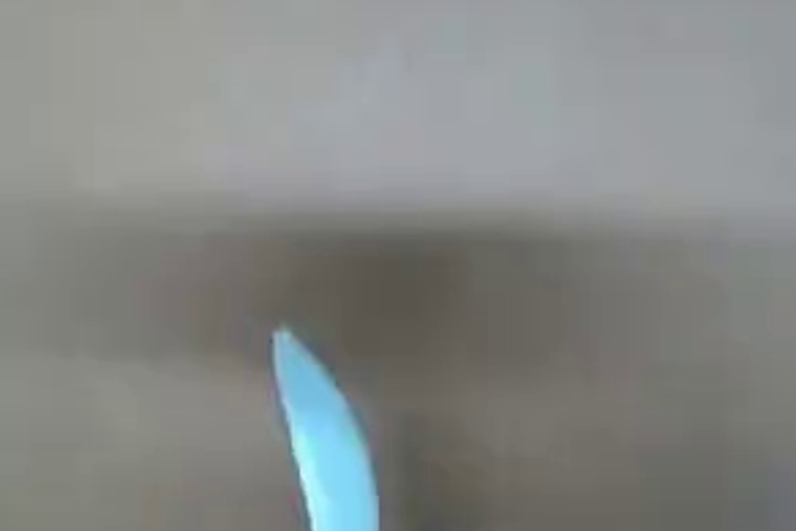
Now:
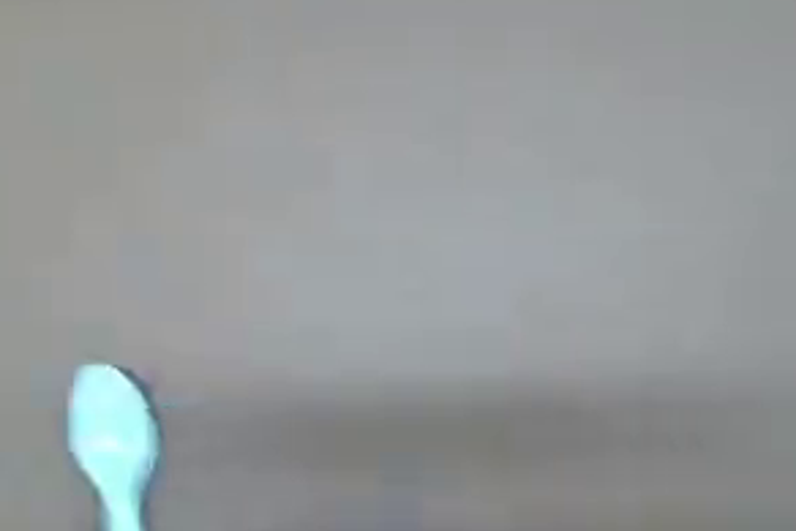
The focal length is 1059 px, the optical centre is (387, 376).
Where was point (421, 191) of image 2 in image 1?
out of view
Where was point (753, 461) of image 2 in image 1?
out of view
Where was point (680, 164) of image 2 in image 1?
out of view
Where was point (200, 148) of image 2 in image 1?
out of view
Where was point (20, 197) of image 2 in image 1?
out of view
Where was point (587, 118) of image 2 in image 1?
out of view
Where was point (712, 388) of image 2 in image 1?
out of view
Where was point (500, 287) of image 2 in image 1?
out of view
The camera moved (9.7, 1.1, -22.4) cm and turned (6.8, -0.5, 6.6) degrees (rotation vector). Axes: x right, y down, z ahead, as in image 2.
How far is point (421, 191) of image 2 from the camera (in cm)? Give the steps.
Match in image 1: out of view, so can't triangulate
Depth by eye: about 43.2 cm
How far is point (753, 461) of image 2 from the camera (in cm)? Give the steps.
Match in image 1: out of view, so can't triangulate
Depth by eye: about 43.1 cm
